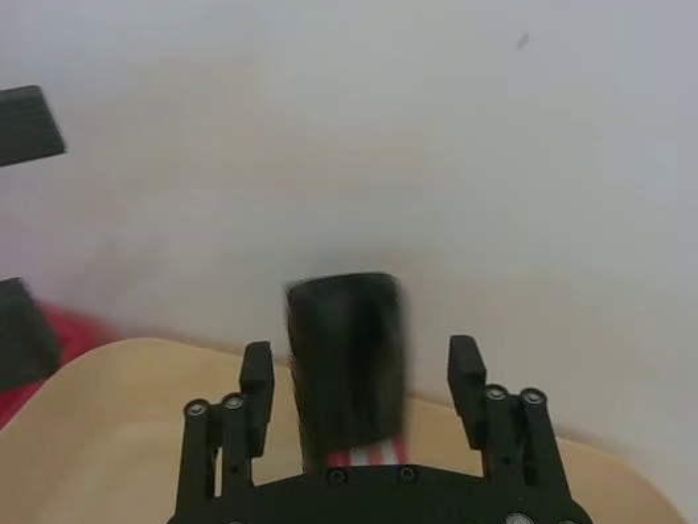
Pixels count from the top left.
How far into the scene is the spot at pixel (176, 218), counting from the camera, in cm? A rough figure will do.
About 28 centimetres.
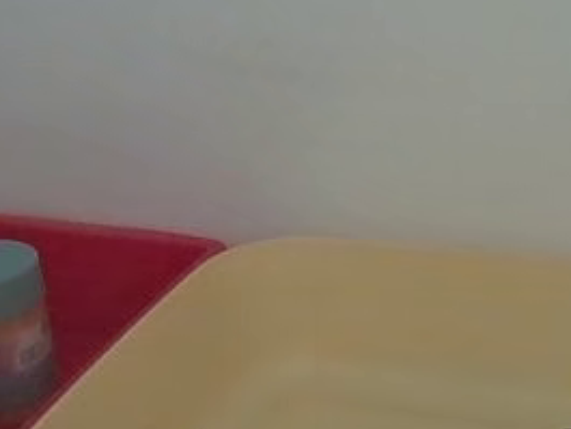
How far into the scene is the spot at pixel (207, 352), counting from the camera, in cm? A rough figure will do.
About 41 centimetres.
